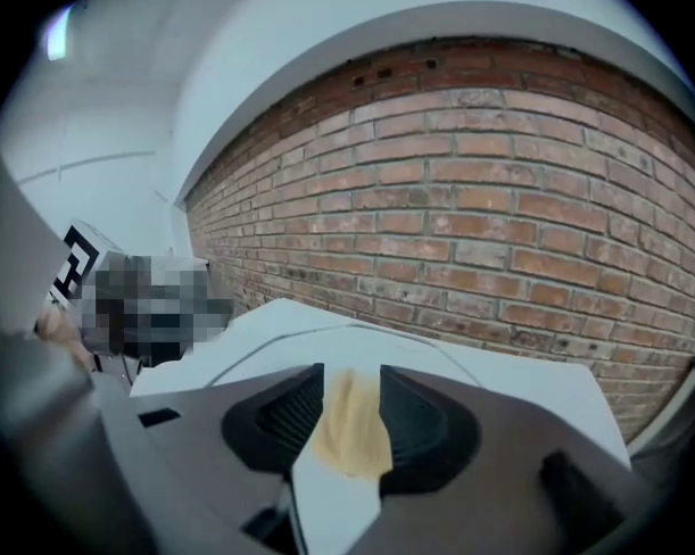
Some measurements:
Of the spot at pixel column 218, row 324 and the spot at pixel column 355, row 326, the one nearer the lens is the spot at pixel column 218, row 324.
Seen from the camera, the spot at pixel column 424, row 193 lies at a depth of 343 mm.
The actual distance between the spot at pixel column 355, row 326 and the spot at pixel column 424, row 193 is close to 336 mm.
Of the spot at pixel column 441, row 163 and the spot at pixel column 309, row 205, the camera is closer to the spot at pixel column 441, row 163.
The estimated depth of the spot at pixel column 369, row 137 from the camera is 366 mm.
